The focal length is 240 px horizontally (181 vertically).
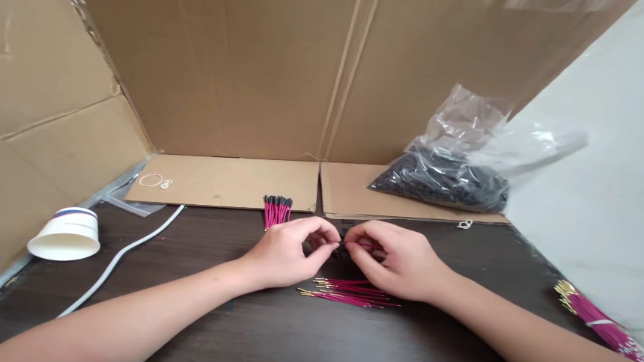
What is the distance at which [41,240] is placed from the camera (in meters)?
0.229

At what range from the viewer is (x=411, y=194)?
0.495 meters

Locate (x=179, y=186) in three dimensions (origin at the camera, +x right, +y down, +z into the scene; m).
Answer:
(-0.275, 0.011, 0.422)

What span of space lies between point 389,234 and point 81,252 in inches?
16.45

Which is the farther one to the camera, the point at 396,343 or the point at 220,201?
the point at 220,201

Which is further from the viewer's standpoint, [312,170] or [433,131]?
[312,170]

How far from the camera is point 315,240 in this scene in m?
0.329

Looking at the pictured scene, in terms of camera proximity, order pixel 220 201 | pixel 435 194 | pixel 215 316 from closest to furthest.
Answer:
pixel 215 316, pixel 220 201, pixel 435 194

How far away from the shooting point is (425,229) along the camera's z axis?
457 millimetres

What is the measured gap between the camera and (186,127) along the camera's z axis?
47.9 cm

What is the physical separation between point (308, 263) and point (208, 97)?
1.372 feet

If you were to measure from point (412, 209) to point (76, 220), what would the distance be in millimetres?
558

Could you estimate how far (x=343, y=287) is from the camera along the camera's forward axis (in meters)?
0.309

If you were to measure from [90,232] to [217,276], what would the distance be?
0.228m

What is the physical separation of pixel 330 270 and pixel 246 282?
18.4cm

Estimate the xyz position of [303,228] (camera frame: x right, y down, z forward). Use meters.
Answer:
(-0.021, 0.072, 0.272)

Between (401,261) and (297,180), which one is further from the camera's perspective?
(297,180)

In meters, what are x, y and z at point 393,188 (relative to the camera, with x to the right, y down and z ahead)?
(0.130, 0.024, 0.494)

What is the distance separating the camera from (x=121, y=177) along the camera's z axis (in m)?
0.426

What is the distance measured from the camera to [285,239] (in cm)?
25.6

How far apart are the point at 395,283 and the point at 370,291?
0.223 feet

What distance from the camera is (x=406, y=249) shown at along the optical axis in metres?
0.273

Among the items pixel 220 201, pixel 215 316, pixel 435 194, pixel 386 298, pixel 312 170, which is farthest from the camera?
pixel 312 170
